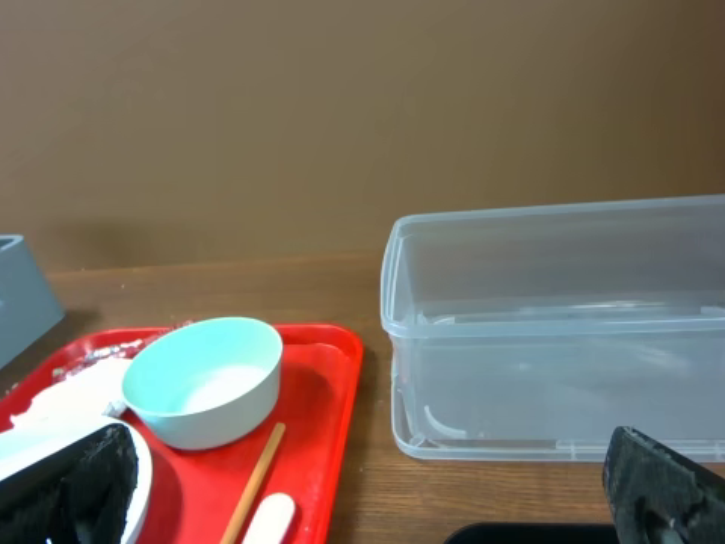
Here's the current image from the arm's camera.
1. How far does the hand need to go straight ahead to be even with the bowl seen at (201, 380)?
0.257 m.
2. Is the wooden chopstick seen at (239, 514) within a radius of 0.1 m around the gripper fingertips? (yes/no)
No.
3. Tell me the sideways distance I'd have to cover to line up with the bowl seen at (201, 380).
Left: 0.141 m.
